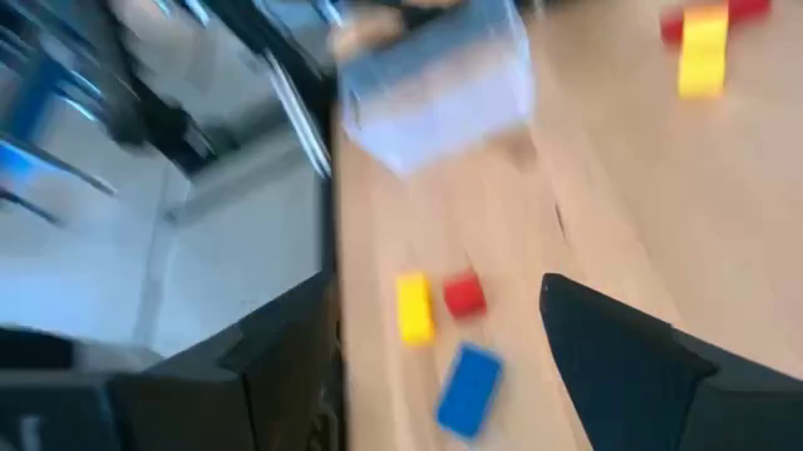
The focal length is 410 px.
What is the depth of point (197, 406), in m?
0.049
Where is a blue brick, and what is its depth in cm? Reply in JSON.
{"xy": [469, 390], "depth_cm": 30.3}
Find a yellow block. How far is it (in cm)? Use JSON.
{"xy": [417, 326], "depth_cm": 34.7}
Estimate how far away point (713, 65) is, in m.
0.320
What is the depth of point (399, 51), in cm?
47.4
